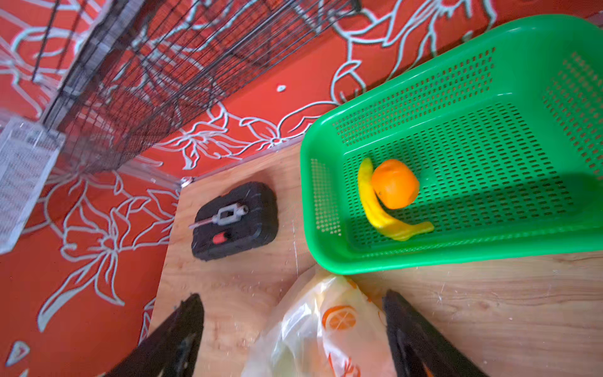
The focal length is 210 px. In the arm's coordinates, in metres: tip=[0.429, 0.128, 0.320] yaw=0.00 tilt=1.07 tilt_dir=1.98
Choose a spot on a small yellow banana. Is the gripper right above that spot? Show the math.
Small yellow banana: at (375, 209)
Going straight down, the gripper lands at: (410, 297)
Error right in the picture: about -0.018 m
Error up in the picture: about 0.122 m
Picture right, in the arm's axes = (cos(yaw), sin(yaw)) = (cos(0.00), sin(0.00)) = (1.000, 0.000)
Picture up, in the arm's axes = (-sin(yaw), cos(yaw)) = (0.000, 1.000)
Move = error right * picture right + error up * picture up = -0.018 * (1.000, 0.000) + 0.122 * (0.000, 1.000) = (-0.018, 0.122) m
Goal = tip + move = (0.429, 0.128) + (-0.018, 0.122) = (0.411, 0.250) m
Length of the move = sqrt((-0.018)^2 + 0.122^2) = 0.123 m
Lined up (within 0.02 m)? 0.123 >= 0.02, so no
